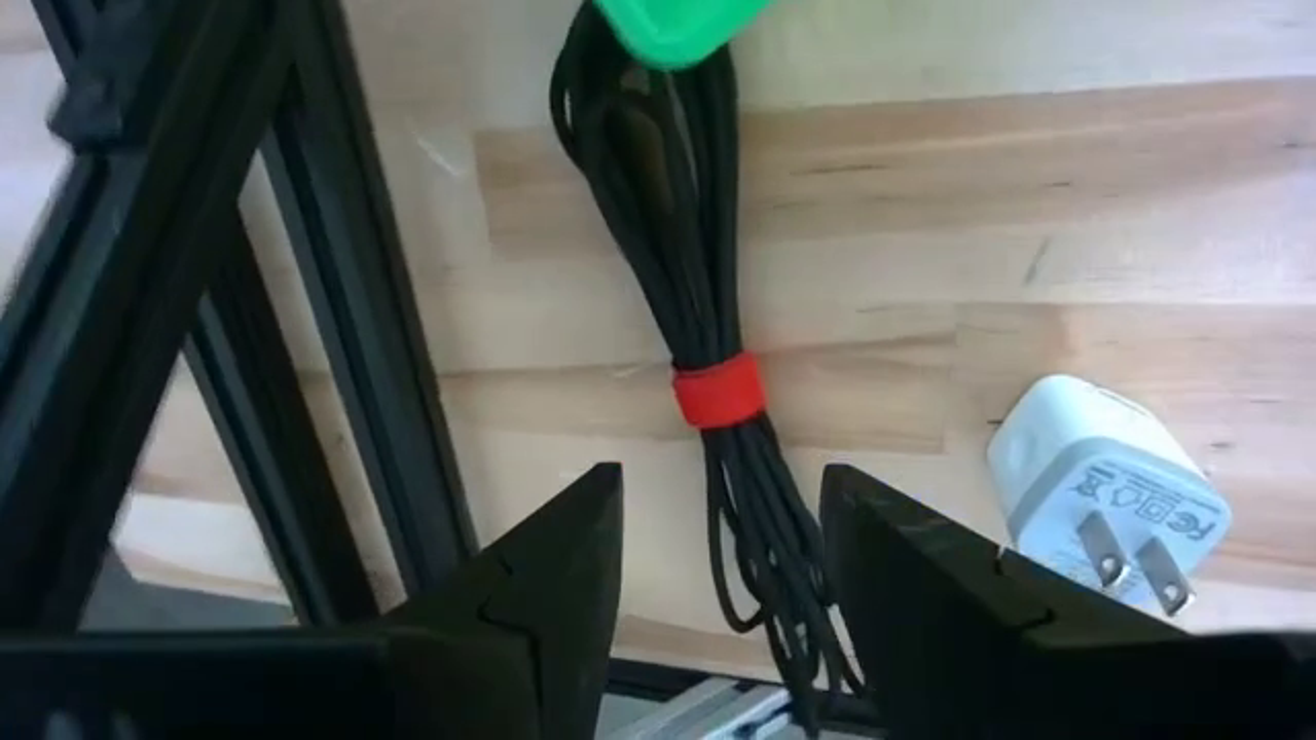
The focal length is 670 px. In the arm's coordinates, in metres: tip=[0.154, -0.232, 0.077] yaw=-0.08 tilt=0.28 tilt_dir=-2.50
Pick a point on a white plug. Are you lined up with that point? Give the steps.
White plug: at (1103, 504)
Where the gripper would land: (765, 299)
Gap right in the picture ~ 0.074 m
Gap up in the picture ~ -0.020 m
Picture right, in the arm's axes = (cos(yaw), sin(yaw)) = (cos(-0.08), sin(-0.08)) = (0.997, -0.080)
Picture up, in the arm's axes = (-sin(yaw), cos(yaw)) = (0.080, 0.997)
Move = gap right * picture right + gap up * picture up = 0.074 * (0.997, -0.080) + (-0.020) * (0.080, 0.997) = (0.072, -0.026) m
Goal = tip + move = (0.154, -0.232) + (0.072, -0.026) = (0.226, -0.258) m
Distance to move = sqrt(0.072**2 + (-0.026)**2) = 0.077 m
Lined up (within 0.02 m)? 0.077 >= 0.02, so no
